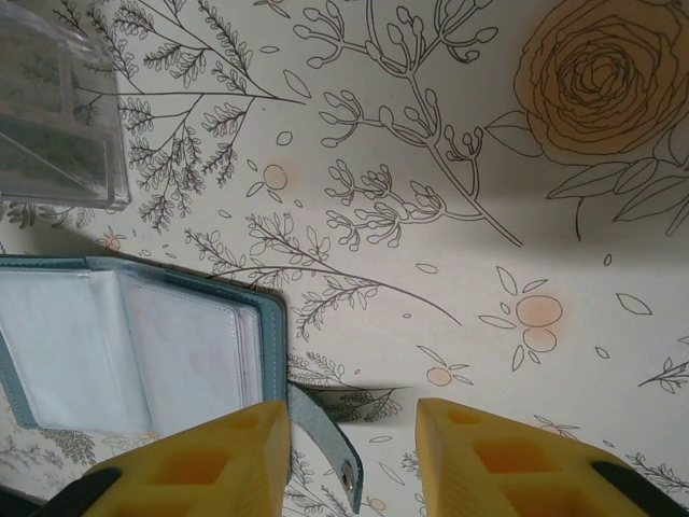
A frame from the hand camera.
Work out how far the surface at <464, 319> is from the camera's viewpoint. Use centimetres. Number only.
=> 13.6
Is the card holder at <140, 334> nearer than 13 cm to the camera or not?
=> no
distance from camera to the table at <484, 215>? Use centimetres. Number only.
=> 12.1
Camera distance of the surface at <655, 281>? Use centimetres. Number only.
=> 11.1
